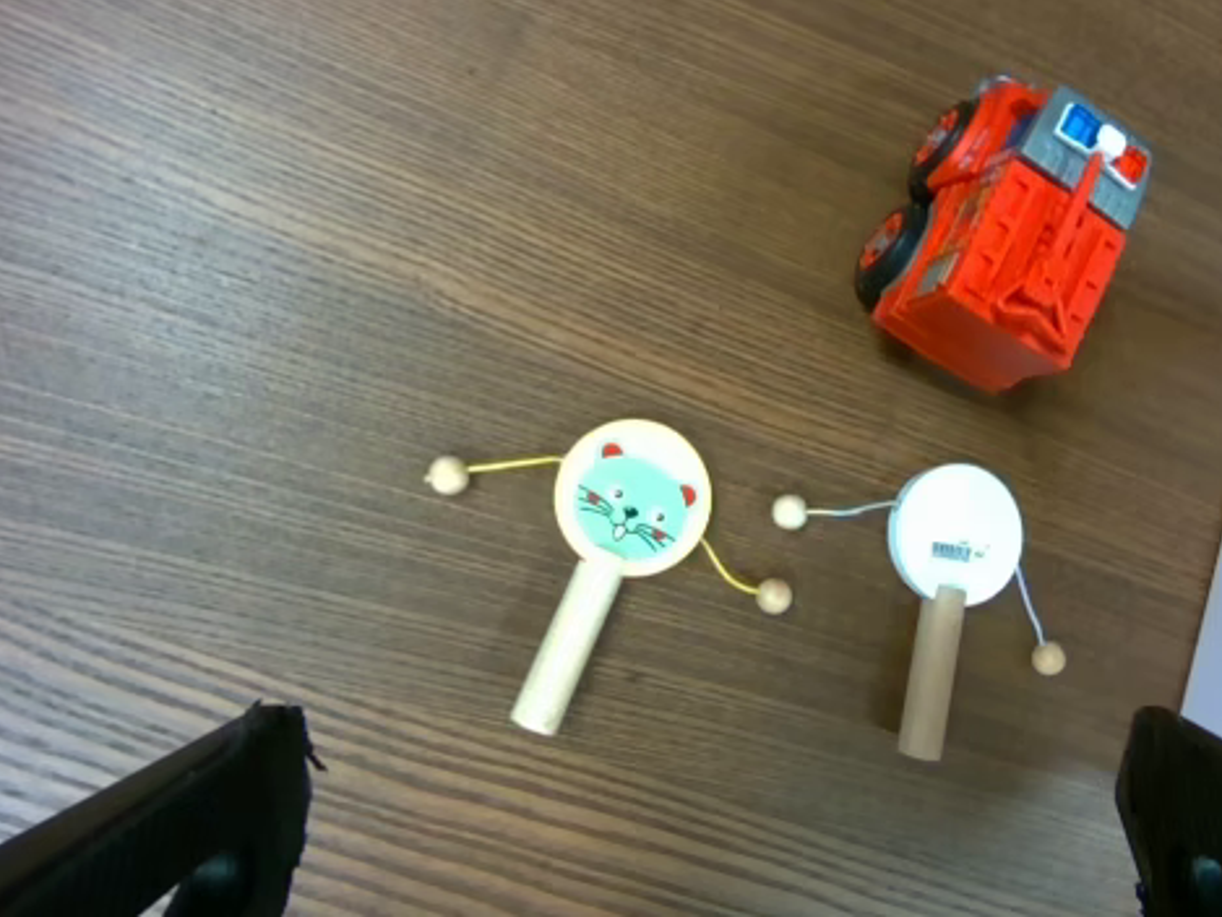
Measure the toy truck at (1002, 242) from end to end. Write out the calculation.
True size ≈ 8.5 cm
Edge pixels: (935, 361), (1083, 100)
Size in pixels = √((1083 - 935)² + (361 - 100)²) = 300 px
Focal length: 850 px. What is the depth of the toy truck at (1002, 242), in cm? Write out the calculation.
Depth = focal length × true size / size in pixels = 850 × 8.5 / 300 = 24.1 cm
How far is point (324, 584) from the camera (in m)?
0.26
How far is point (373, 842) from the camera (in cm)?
25.7
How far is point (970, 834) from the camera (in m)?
0.30
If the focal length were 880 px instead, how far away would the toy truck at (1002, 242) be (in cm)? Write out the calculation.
Depth = focal length × true size / size in pixels = 880 × 8.5 / 300 = 24.9 cm
